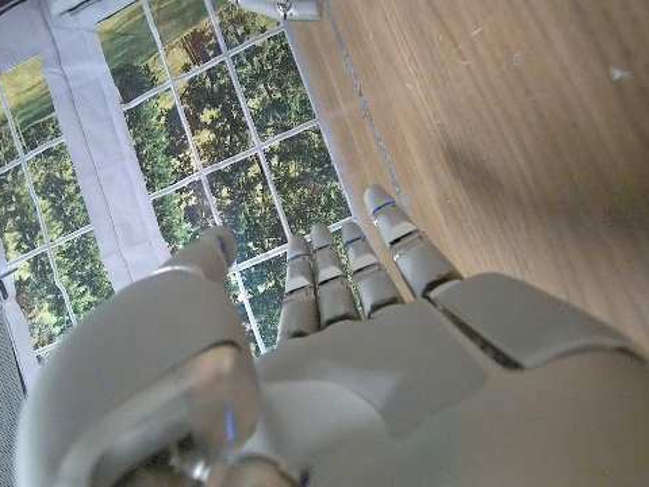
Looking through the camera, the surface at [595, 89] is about 107 mm away.
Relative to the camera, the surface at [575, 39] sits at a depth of 107 mm.
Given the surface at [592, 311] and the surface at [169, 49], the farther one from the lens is the surface at [169, 49].
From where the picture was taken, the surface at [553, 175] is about 134 mm away.
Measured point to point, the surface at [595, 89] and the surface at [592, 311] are 85 mm apart.
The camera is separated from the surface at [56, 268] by 635 mm.
